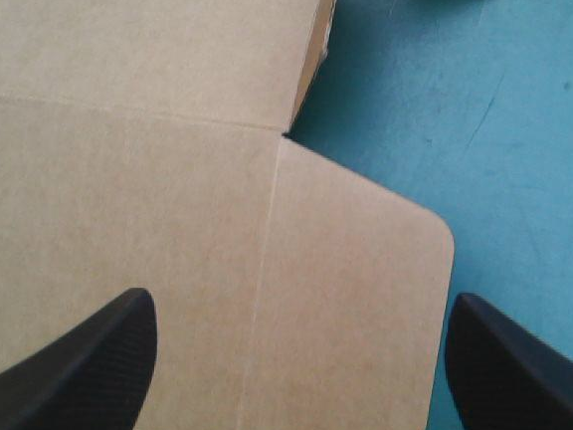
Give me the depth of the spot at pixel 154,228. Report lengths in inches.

11.9in.

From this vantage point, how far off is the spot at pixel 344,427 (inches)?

10.5in.

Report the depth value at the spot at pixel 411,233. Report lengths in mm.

265mm.

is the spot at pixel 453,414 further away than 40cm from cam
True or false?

False.

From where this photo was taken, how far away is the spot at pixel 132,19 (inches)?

12.5in.

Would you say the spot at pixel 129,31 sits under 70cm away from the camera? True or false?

True.

